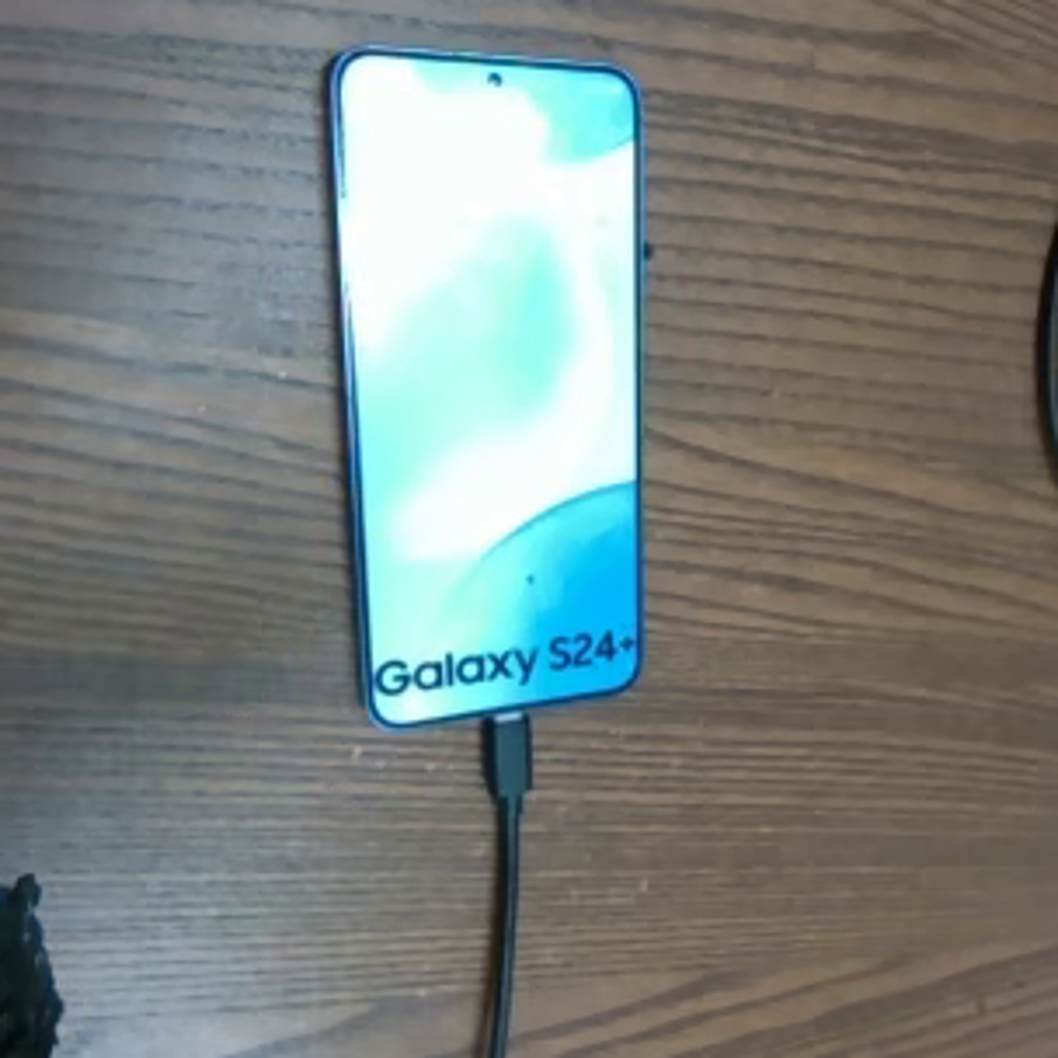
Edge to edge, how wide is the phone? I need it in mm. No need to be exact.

Looks like 73 millimetres.

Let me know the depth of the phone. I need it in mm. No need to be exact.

261 millimetres or so.

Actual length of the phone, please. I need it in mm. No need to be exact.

About 156 millimetres, I think.

